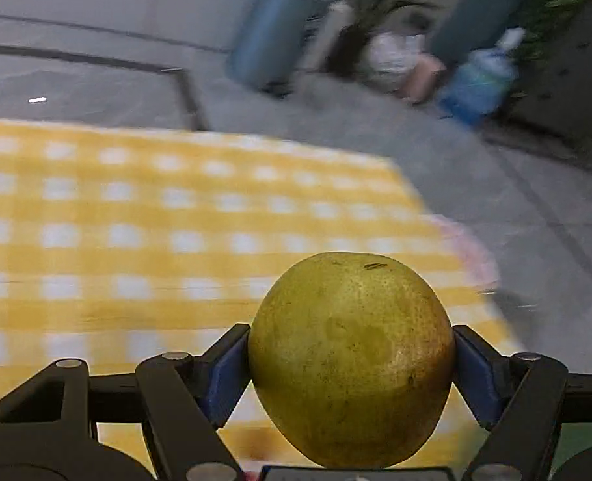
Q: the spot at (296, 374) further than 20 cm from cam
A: no
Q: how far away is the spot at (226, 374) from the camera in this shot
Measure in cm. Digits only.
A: 12.0
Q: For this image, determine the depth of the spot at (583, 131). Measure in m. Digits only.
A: 2.998
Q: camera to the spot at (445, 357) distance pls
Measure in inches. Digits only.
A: 4.8
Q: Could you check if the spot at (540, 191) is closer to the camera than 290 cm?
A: yes
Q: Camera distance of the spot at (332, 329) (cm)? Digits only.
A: 11.7
